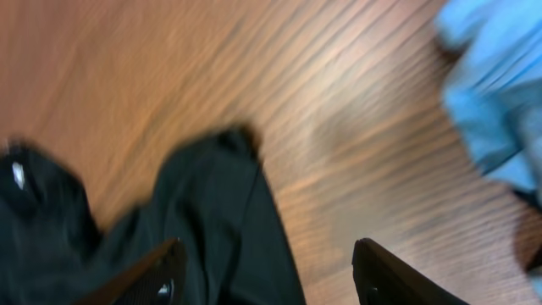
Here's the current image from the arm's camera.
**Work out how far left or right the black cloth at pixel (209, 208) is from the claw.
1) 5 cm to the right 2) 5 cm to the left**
2)

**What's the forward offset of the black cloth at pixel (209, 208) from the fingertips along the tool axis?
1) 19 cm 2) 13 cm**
2)

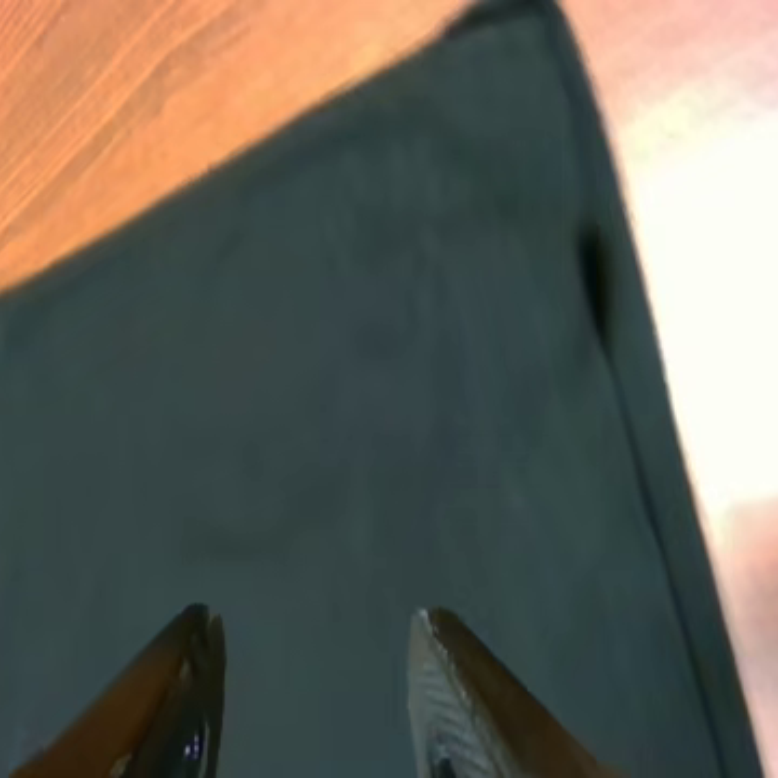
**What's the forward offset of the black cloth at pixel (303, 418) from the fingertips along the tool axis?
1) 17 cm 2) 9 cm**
1)

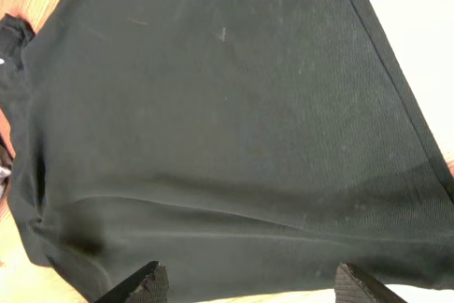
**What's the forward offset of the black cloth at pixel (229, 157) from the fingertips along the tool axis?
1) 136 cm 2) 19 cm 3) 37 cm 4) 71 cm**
2)

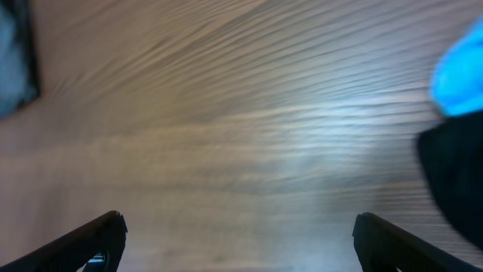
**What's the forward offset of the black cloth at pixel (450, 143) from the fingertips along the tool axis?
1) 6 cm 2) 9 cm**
2)

